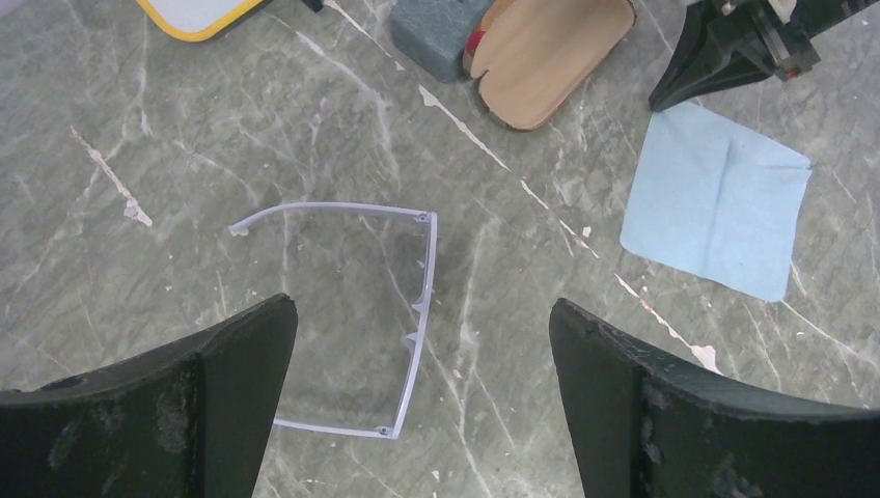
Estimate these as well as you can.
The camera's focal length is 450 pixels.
Prompt: In which lateral direction, left or right, does the limp light-blue cloth located at (719, 184) sit relative to the gripper?
[a] left [b] right
Response: [b]

Prompt: Is the limp light-blue cloth located at (719, 184) beyond where the jaws end up after a 5 in advance along their pointing direction?
[a] Yes [b] No
Response: [a]

